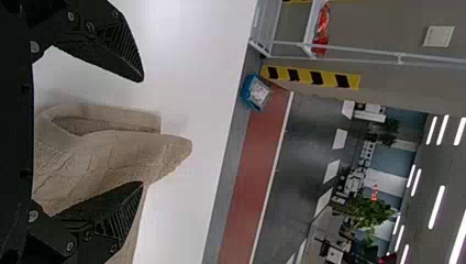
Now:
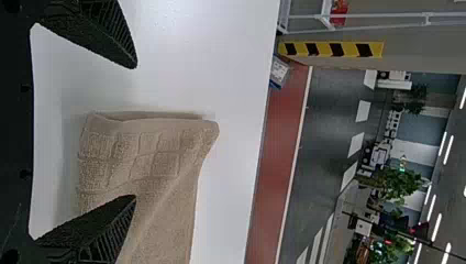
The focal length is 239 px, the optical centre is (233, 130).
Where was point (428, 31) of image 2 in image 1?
[401, 70]
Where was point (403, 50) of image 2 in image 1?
[378, 84]
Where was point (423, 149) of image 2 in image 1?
[394, 179]
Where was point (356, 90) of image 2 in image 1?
[334, 119]
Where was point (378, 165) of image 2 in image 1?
[352, 193]
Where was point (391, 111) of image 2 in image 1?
[366, 141]
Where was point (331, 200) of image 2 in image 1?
[304, 226]
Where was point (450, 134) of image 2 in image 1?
[418, 167]
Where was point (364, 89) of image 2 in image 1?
[341, 118]
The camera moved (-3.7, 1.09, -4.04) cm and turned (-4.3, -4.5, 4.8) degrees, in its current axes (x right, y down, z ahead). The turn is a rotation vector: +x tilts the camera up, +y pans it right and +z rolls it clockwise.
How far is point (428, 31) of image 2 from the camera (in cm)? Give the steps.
Same point in image 1: (401, 70)
Lens distortion: small
With the camera's turn undone = (401, 70) rotated by (4.3, 4.5, -4.8) degrees = (429, 30)
Parallax in x = 429 - 428 = 1 px, too small to triangulate
Depth ≈ 145.2 cm
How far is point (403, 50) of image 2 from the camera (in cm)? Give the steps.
Same point in image 1: (378, 84)
Lens distortion: small
With the camera's turn undone = (378, 84) rotated by (4.3, 4.5, -4.8) degrees = (403, 48)
Parallax in y = 48 - 50 = -2 px, too small to triangulate
Depth ≈ 155.2 cm
